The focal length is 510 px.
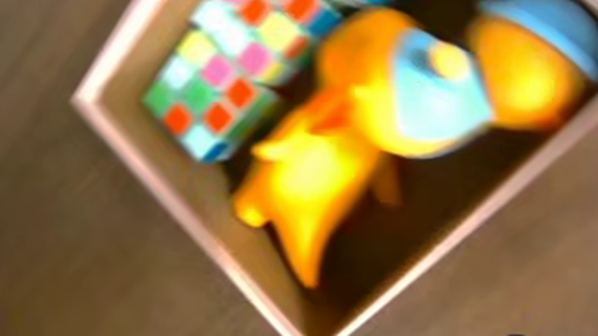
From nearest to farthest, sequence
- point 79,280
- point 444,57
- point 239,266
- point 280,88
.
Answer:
point 444,57 → point 239,266 → point 280,88 → point 79,280

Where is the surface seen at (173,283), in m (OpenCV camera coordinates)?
(-0.096, 0.088, 0.380)

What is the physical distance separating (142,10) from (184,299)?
8.46 inches

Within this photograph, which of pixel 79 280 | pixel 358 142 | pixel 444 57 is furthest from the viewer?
pixel 79 280

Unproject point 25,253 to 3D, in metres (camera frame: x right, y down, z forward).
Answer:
(-0.244, 0.076, 0.433)

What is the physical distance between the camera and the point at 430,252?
0.23m

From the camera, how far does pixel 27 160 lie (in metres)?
0.42

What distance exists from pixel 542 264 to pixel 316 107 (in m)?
0.15

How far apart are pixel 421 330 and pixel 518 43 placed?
0.18 meters

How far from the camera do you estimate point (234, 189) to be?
32.2 cm

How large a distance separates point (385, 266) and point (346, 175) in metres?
0.08

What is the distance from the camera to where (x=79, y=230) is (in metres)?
0.41

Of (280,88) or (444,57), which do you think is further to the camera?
(280,88)

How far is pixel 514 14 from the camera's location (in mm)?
221

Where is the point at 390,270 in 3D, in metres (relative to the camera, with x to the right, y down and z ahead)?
(0.056, 0.064, 0.321)

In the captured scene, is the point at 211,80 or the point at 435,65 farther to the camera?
the point at 211,80

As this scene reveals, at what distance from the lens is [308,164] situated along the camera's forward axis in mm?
271

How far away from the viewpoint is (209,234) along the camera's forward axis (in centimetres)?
25.5

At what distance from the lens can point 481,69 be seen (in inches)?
8.96

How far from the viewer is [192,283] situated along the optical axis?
374mm

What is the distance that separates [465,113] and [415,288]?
0.447 ft

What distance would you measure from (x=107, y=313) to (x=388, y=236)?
0.792ft

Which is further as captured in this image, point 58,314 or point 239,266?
point 58,314
